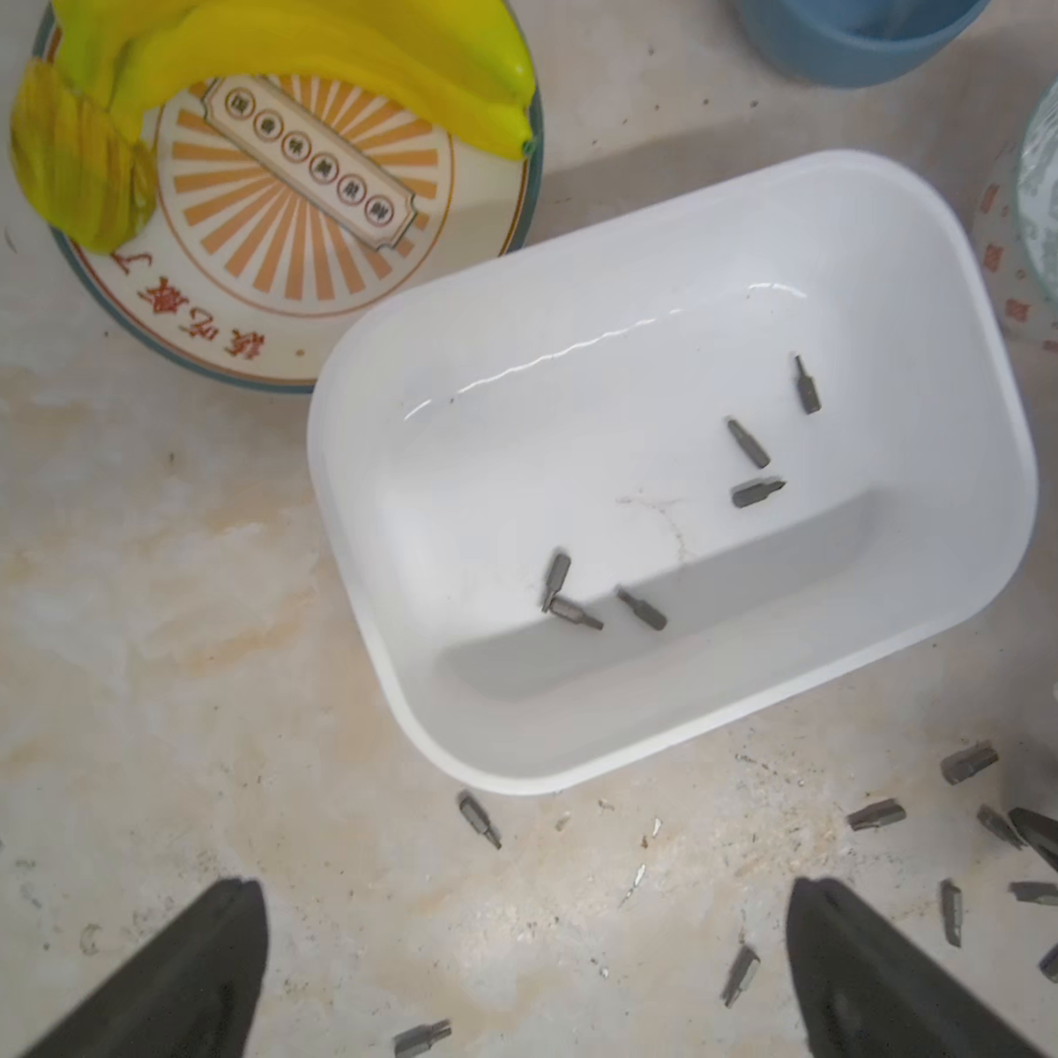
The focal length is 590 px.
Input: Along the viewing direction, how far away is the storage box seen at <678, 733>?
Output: 19.8 centimetres.
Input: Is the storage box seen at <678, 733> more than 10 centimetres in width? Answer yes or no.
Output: Yes.
